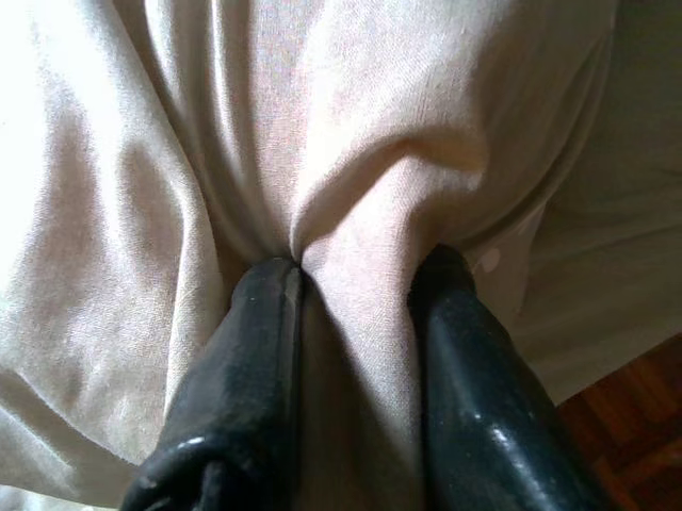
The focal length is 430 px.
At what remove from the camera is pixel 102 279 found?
8.7 centimetres

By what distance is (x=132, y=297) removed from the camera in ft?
0.28

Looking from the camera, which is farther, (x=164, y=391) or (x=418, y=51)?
(x=164, y=391)

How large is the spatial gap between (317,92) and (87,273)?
59 millimetres

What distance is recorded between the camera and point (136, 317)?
0.09 meters

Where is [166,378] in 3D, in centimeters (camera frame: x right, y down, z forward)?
(-3.5, 2.6, 8.5)

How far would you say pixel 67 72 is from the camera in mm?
83

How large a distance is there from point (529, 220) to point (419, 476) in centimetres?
7.4

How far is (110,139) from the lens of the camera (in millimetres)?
82

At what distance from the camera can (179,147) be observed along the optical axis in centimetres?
8.4

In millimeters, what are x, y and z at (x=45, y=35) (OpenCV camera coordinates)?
(-58, -42, 83)

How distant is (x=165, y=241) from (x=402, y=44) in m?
0.06

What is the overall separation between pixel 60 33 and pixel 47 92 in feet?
0.04

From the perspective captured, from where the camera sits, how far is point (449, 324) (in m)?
0.07

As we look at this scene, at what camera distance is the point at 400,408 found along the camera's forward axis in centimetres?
6.3

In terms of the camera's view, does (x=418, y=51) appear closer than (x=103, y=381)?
Yes

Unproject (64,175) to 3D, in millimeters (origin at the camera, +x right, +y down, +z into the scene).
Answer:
(-55, -15, 84)

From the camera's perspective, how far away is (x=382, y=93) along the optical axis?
6.9 cm

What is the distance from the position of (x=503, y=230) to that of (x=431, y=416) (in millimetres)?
57
